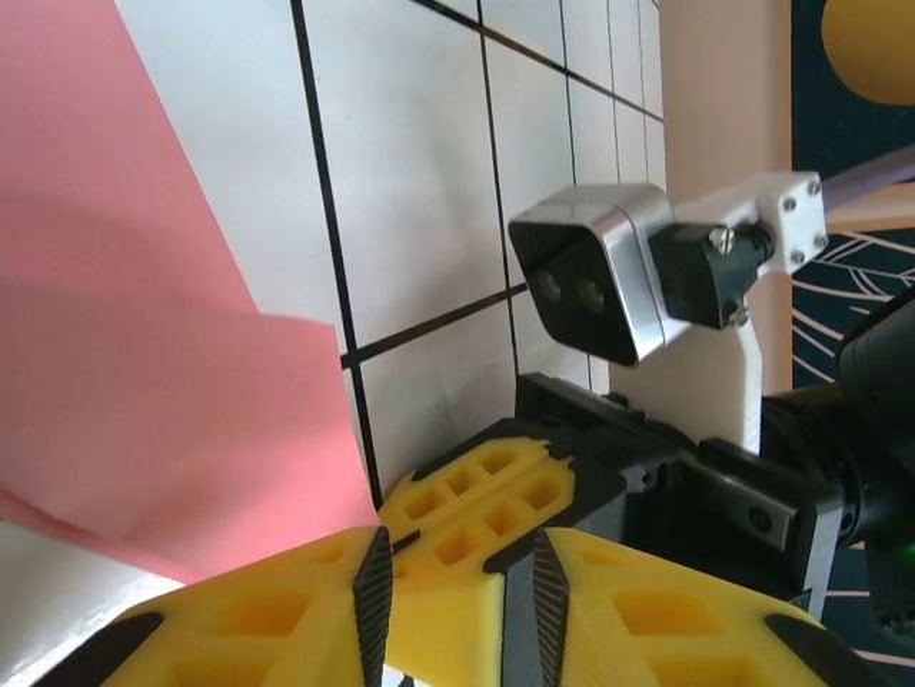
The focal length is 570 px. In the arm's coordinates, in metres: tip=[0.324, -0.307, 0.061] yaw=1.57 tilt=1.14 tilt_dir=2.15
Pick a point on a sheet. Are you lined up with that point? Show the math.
Sheet: pixel (145, 372)
Going straight down, the gripper lands at: (247, 516)
Error right in the picture ≈ -0.024 m
Error up in the picture ≈ 0.030 m
Picture right, in the arm's axes = (cos(yaw), sin(yaw)) = (cos(1.57), sin(1.57)) = (0.001, 1.000)
Picture up, in the arm's axes = (-sin(yaw), cos(yaw)) = (-1.000, 0.001)
Move = error right × picture right + error up × picture up = -0.024 × (0.001, 1.000) + 0.030 × (-1.000, 0.001) = (-0.030, -0.024) m
Target = tip + move = (0.324, -0.307) + (-0.030, -0.024) = (0.294, -0.331) m
Distance to move = √((-0.030)² + (-0.024)²) = 0.038 m
Lined up (within 0.02 m)? 0.038 ≥ 0.02, so no
